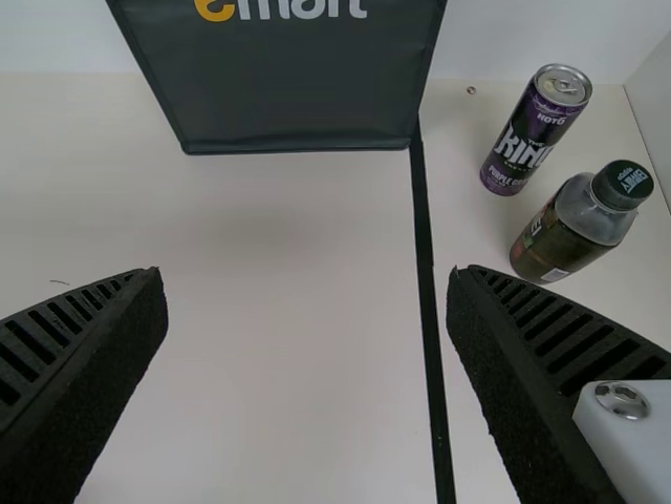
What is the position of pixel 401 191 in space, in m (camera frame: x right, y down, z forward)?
(0.080, -0.074, 0.511)

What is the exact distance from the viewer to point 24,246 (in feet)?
1.544

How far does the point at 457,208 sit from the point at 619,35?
0.317 metres

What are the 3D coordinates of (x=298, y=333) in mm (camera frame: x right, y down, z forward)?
(-40, 86, 434)

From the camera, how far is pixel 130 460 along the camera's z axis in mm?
382

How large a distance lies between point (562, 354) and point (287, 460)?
1.199 feet

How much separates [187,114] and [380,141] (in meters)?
0.233

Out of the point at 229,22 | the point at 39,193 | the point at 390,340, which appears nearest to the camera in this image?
the point at 229,22

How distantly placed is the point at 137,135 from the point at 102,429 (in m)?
0.540

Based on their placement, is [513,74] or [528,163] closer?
[528,163]

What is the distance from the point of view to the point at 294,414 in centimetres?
40.1

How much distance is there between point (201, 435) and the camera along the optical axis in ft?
1.284

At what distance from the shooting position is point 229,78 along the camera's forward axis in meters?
0.423

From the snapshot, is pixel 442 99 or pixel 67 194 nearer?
pixel 67 194

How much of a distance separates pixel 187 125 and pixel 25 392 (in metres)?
0.464

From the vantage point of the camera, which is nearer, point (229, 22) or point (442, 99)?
point (229, 22)

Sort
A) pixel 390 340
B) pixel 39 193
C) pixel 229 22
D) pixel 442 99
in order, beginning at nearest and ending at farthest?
pixel 229 22 → pixel 390 340 → pixel 39 193 → pixel 442 99

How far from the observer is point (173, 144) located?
21.05 inches

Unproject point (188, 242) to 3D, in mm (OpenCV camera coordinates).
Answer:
(-171, -11, 476)

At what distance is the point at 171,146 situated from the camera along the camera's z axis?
20.99 inches

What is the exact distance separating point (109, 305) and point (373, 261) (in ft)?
1.276

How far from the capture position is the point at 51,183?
507 mm

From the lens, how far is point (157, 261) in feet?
1.528
